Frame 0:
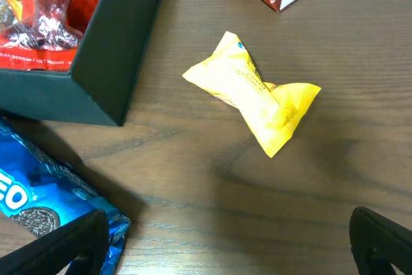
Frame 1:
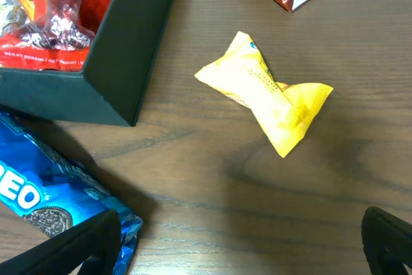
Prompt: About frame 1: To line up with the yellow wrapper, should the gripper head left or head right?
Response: right

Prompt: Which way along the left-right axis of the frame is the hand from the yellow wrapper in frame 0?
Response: left

